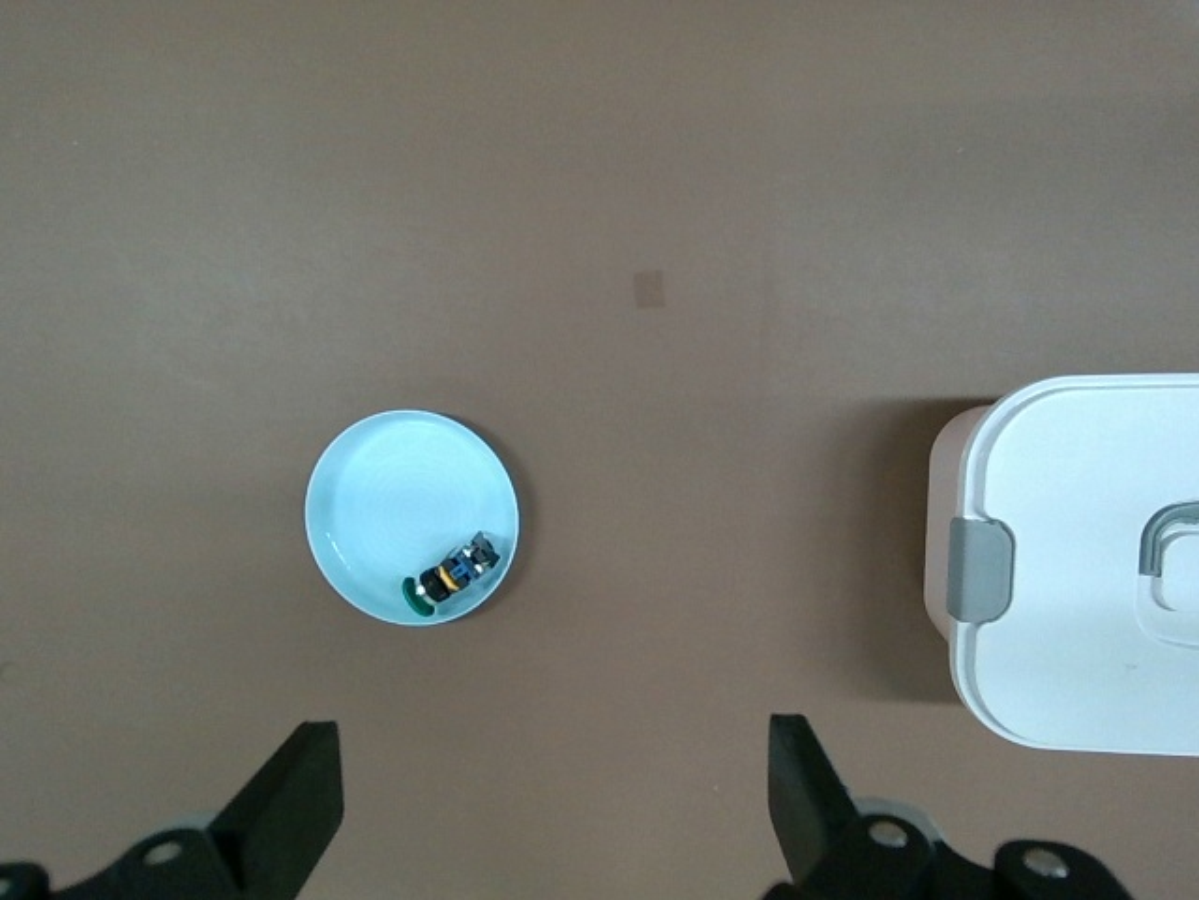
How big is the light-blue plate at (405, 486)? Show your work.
True size ≈ 18.1 cm
Edges: (412, 411), (412, 625)
Size in the image = 625 - 411 = 214 px
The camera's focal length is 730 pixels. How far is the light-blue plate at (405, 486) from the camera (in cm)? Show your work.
Depth = focal length × true size / size in the image = 730 × 18.1 / 214 = 61.7 cm
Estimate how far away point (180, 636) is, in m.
0.659
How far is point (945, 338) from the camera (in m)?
0.581
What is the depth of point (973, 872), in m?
0.103
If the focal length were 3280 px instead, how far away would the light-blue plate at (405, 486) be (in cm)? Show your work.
Depth = focal length × true size / size in the image = 3280 × 18.1 / 214 = 277.4 cm
